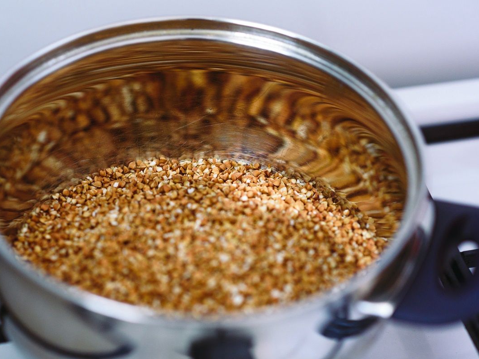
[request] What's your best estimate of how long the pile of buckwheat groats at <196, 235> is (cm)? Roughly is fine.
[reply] About 17 cm
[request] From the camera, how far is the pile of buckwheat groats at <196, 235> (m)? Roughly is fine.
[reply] About 0.37 m
